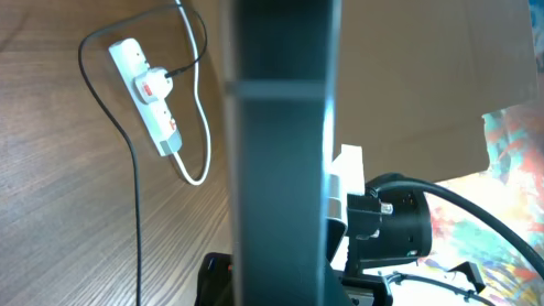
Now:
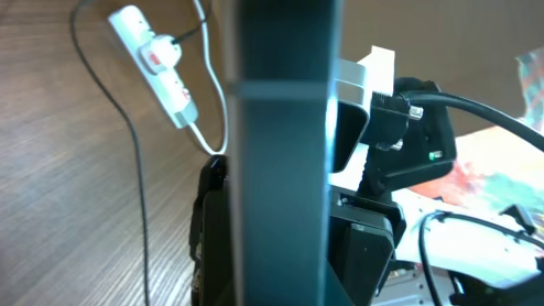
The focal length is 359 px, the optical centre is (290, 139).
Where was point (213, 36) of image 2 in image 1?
[203, 73]
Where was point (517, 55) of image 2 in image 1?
[482, 114]
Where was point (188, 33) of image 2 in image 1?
[182, 69]
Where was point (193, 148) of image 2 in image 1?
[174, 175]
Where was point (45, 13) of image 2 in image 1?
[51, 42]
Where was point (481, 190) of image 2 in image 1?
[450, 236]
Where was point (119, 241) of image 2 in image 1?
[94, 263]
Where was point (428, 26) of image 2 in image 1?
[404, 80]
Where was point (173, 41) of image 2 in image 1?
[166, 74]
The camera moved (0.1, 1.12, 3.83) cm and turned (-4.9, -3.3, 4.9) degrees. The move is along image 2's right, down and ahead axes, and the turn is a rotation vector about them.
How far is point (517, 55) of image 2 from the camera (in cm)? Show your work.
In image 1: (482, 114)
Lens distortion: small
With the camera's turn undone = (482, 114) rotated by (4.9, 3.3, -4.9) degrees = (508, 63)
Disparity in x = 508 - 517 = -9 px, too small to triangulate
Depth: about 84.1 cm
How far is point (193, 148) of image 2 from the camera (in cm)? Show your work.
In image 1: (174, 175)
Lens distortion: small
With the camera's turn undone = (174, 175) rotated by (4.9, 3.3, -4.9) degrees = (199, 153)
Disparity in x = 199 - 193 = 6 px, too small to triangulate
Depth: about 63.2 cm
